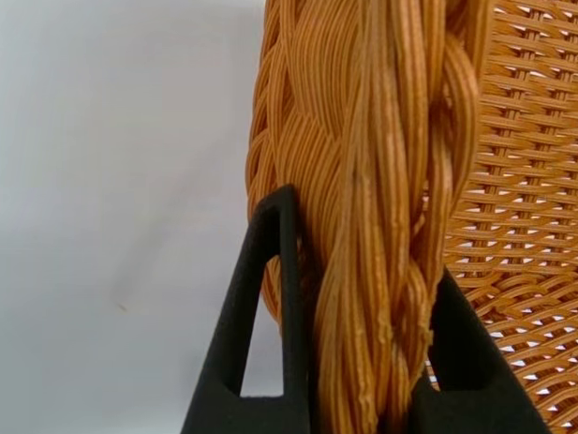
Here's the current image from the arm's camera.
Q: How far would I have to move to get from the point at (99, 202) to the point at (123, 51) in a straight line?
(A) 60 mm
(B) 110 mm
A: (A) 60 mm
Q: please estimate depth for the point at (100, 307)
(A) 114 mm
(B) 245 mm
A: (B) 245 mm
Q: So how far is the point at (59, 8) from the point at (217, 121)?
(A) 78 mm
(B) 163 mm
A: (A) 78 mm
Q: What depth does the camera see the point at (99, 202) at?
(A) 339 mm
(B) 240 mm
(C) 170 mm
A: (B) 240 mm
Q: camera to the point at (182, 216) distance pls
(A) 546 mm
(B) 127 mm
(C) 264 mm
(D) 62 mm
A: (C) 264 mm
